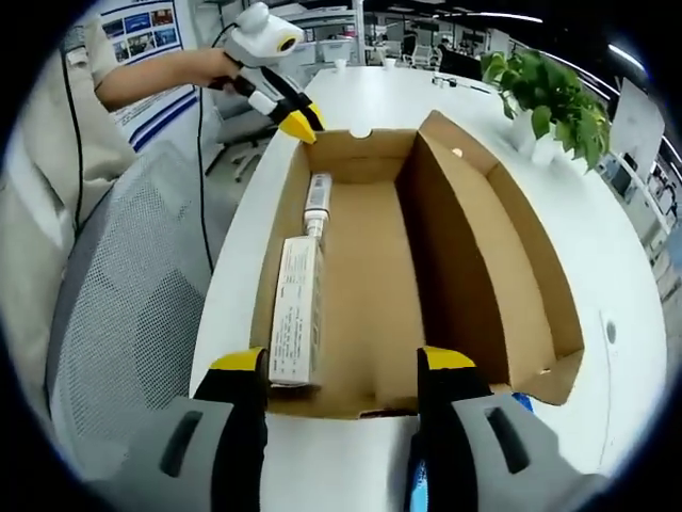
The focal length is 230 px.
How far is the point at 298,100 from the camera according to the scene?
25.5cm

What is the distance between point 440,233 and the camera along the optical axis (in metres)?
0.205

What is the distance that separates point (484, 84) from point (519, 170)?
1.247 metres

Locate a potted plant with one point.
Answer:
(549, 91)

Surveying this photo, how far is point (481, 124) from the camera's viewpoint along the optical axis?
0.485m

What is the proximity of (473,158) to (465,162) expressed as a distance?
0.067 feet

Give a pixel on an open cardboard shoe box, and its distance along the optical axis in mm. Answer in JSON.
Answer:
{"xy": [369, 277], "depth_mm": 231}

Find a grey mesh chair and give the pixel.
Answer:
(117, 320)

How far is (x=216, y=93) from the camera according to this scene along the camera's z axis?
1322mm

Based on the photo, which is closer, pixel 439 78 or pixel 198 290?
pixel 198 290

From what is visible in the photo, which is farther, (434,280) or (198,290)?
(198,290)

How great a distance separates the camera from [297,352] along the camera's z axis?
134 mm

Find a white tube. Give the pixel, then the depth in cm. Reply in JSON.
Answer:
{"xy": [317, 196], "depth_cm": 26.6}

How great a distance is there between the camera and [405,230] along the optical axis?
26.3 cm

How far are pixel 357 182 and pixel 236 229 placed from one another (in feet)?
0.614

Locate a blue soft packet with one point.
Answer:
(522, 403)

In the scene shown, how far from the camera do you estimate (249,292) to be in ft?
0.762

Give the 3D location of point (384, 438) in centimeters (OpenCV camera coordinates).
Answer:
(3.6, 16.0, 14.0)

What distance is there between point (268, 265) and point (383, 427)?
0.166 m

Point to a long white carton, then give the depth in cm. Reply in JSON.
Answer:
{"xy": [296, 309], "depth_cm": 15.2}

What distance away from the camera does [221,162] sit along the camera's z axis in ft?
6.068

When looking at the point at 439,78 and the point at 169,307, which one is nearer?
the point at 169,307

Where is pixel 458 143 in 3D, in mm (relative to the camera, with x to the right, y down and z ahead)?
(165, -154, 261)
